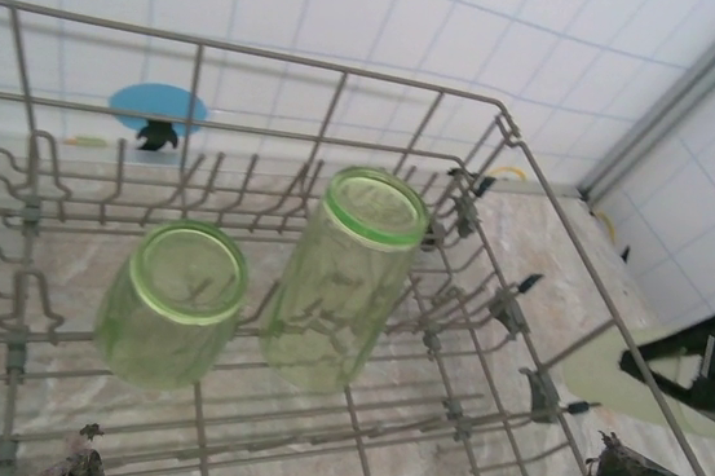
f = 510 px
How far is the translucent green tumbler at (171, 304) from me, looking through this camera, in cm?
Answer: 25.9 cm
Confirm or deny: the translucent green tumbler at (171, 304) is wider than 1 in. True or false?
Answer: True
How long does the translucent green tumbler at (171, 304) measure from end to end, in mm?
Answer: 110 mm
